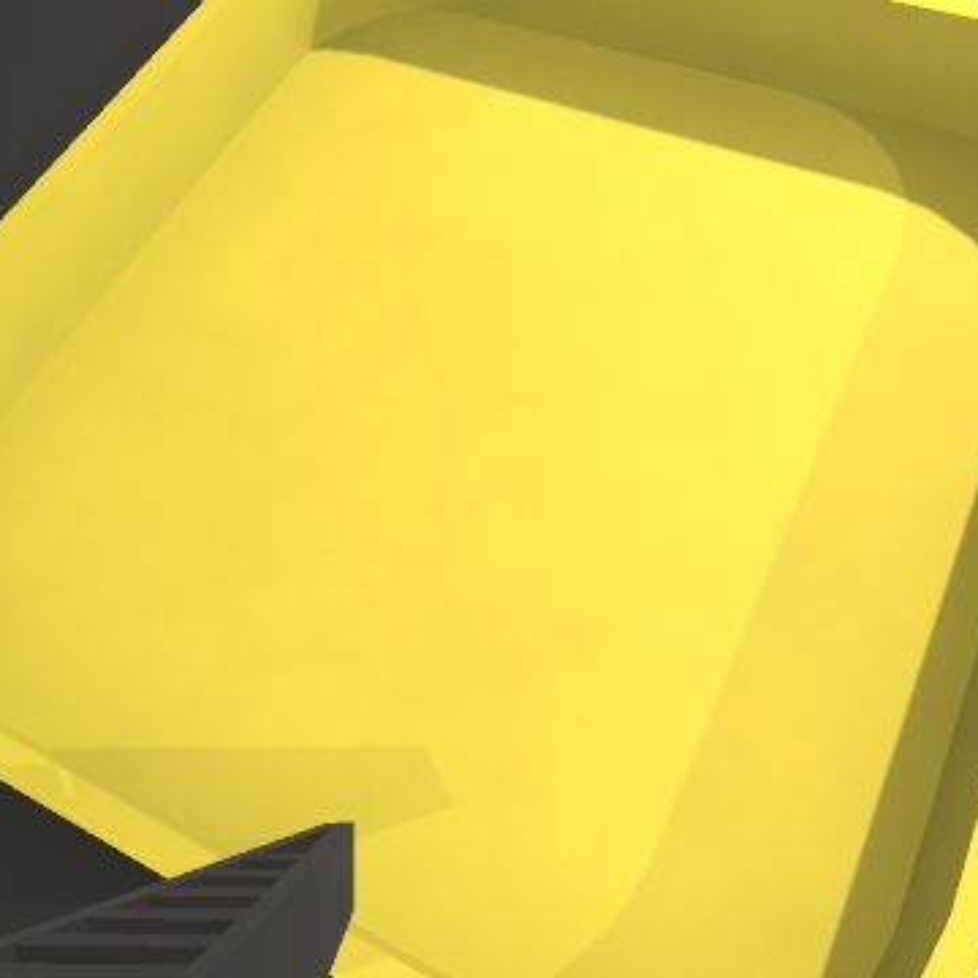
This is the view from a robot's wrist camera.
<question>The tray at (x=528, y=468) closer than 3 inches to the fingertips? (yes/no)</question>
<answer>No.</answer>
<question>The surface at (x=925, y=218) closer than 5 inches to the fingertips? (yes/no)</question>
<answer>No.</answer>
